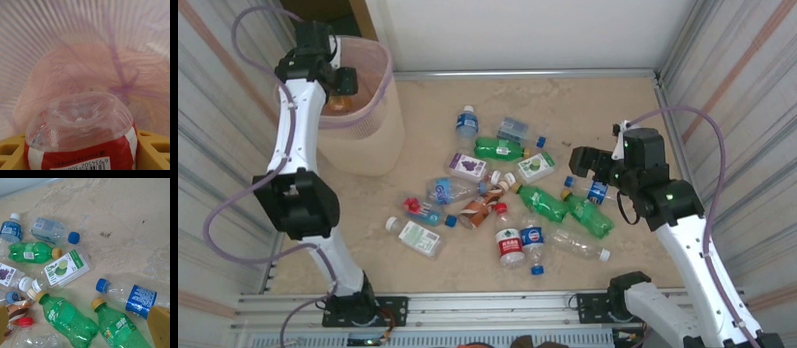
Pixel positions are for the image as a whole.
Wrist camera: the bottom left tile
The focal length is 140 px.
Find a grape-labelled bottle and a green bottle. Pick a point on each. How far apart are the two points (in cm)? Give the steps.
Grape-labelled bottle: pixel (4, 275), depth ~ 39.1 cm
Green bottle: pixel (66, 317), depth ~ 27.9 cm
Difference across the image ~ 19.8 cm
Depth difference = 39.1 - 27.9 = 11.2 cm
Distance = sqrt(difference across the image**2 + depth difference**2) = sqrt(19.8**2 + 11.2**2) = 22.7 cm
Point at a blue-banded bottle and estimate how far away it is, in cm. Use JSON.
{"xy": [137, 300], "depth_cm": 24.7}
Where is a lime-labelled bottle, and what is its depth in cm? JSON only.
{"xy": [64, 268], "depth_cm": 33.4}
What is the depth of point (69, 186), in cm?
49.1
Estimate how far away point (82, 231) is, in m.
0.405
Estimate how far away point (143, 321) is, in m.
0.277
